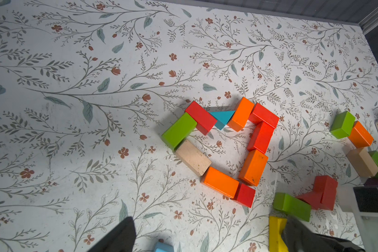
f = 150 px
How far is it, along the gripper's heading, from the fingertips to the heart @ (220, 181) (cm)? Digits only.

14.0

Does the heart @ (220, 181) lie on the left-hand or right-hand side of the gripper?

right

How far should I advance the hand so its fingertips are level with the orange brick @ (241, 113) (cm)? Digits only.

23.4

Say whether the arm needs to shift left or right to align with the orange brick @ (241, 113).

right

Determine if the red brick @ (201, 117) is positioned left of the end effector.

Yes

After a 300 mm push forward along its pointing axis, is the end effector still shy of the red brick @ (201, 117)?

No

